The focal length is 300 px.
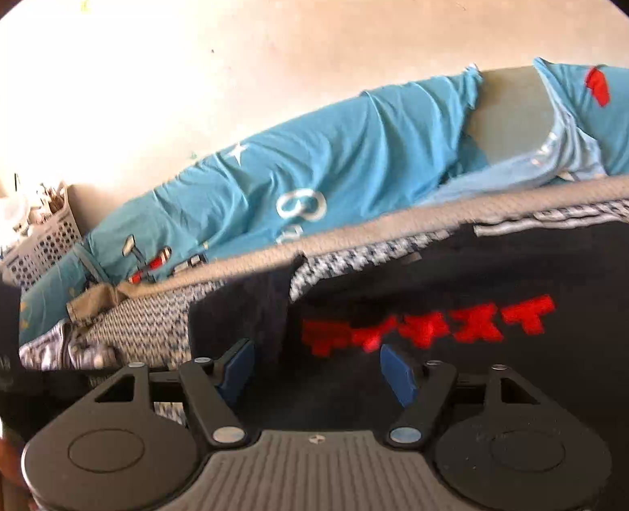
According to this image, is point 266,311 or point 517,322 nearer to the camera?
point 517,322

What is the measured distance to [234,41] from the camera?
388mm

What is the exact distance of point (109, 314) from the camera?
53.7 centimetres

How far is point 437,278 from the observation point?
0.24m

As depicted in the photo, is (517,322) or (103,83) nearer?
(517,322)

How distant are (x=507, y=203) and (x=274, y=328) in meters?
0.28

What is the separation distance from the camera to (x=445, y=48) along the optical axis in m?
0.33

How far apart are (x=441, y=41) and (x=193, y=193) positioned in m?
0.45

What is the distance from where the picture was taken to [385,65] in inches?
14.42

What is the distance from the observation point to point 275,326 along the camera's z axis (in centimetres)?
23.6

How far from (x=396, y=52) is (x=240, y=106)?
262mm

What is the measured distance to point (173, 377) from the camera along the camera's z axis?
0.08 metres

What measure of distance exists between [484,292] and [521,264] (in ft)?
0.16

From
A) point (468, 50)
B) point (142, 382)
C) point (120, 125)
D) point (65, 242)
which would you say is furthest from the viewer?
point (65, 242)

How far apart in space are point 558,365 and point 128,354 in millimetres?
517

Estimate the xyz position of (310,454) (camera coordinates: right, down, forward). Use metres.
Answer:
(-0.001, 0.038, 0.049)

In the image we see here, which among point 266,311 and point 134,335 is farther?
point 134,335

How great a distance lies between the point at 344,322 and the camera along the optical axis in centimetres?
24.8

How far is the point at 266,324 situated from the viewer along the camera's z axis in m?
0.24

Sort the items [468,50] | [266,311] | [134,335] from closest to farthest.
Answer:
[266,311] < [468,50] < [134,335]

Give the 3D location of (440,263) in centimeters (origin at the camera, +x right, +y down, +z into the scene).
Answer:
(11.0, 0.6, 24.8)

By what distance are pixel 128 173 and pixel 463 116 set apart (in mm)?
660

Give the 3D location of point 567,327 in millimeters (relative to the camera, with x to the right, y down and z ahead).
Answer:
(186, 49, 158)
